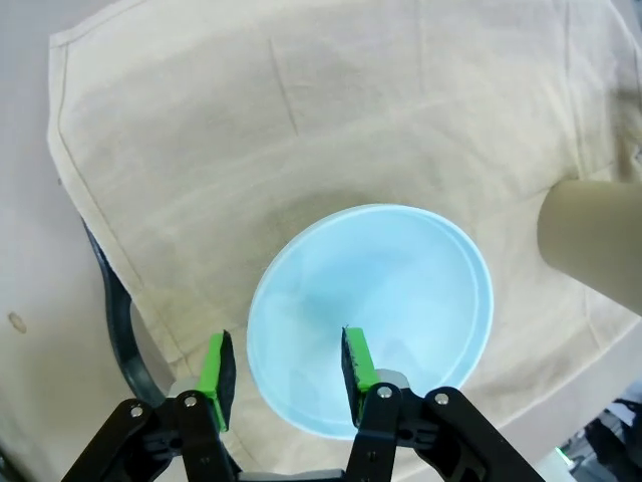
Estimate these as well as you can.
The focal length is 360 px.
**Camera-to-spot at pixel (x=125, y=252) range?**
16.0 centimetres

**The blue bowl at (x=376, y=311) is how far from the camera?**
17.5 centimetres

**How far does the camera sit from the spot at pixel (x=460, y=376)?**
17.4 centimetres

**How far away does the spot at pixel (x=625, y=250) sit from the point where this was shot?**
14.0 centimetres

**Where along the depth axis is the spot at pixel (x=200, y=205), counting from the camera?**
16.9 centimetres

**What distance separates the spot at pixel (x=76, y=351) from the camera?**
18.7 centimetres

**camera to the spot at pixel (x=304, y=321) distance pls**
17.2 centimetres

